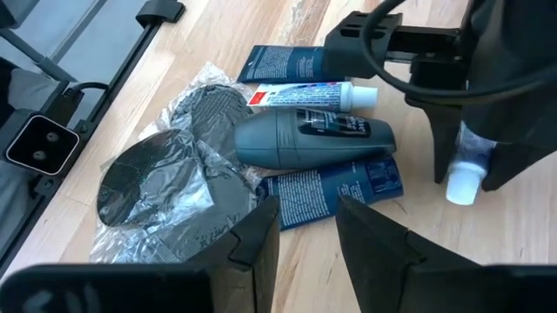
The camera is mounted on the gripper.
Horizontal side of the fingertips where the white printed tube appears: right
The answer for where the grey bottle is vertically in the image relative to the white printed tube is down.
